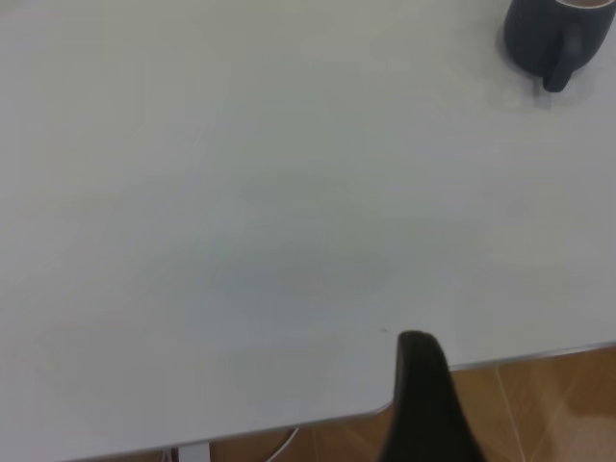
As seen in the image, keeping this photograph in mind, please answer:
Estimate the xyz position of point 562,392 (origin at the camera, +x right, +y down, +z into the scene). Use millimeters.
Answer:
(515, 321, 1238)

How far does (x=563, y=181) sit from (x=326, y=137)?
0.21 metres

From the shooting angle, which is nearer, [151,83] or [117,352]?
[117,352]

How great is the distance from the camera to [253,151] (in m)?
0.54

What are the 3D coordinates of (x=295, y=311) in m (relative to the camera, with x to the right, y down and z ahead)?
(-0.015, 0.059, 0.468)

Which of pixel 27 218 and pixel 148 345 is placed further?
pixel 27 218

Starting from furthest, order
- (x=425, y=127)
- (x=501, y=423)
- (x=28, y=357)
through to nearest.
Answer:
1. (x=501, y=423)
2. (x=425, y=127)
3. (x=28, y=357)

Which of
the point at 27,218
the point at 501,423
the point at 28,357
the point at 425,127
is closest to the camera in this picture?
the point at 28,357

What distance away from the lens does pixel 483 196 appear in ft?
1.69

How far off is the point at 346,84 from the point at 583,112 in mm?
222

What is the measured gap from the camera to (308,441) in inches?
45.75

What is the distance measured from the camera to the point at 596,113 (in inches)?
21.77

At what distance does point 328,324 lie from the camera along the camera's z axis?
0.46 metres

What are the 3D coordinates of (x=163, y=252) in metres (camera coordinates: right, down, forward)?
(-0.126, 0.012, 0.492)

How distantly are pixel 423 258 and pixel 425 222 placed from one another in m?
0.03

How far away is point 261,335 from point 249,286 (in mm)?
43

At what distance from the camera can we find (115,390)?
1.453 feet

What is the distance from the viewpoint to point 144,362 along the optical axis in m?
0.45

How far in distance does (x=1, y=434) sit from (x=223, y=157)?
0.916 feet

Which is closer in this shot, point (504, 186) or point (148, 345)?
point (148, 345)

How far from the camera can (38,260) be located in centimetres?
48.9

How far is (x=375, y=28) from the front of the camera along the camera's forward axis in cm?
60.1

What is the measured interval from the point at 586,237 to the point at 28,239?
1.528ft
